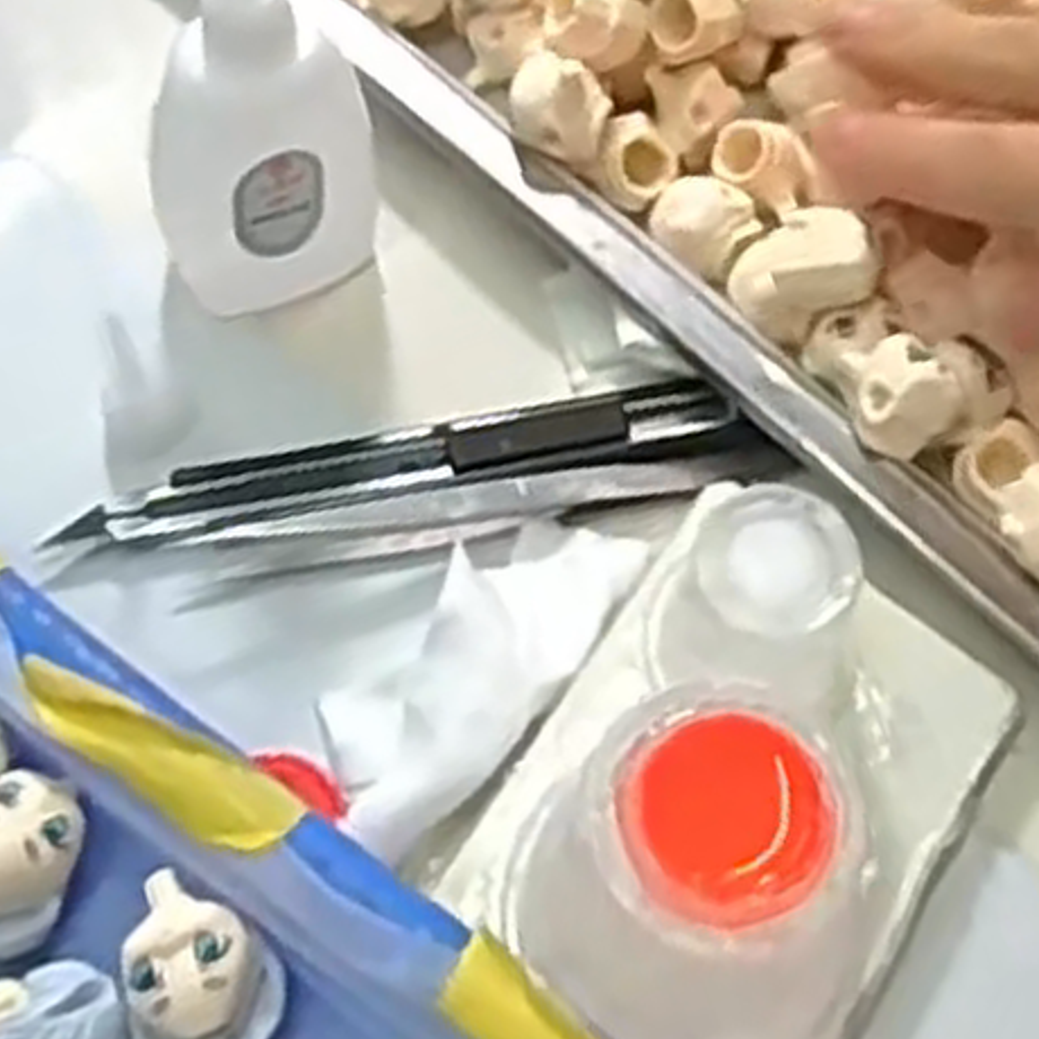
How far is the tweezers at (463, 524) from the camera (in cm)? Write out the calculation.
Edges: (190, 569), (785, 455)
True size across the view ≈ 11.6 cm
Apparent size = √((785 − 190)² + (569 − 455)²) = 606 px
Focal length ≈ 1690 px
Distance = focal length × true size / apparent size = 1690 × 11.6 / 606 = 32.3 cm
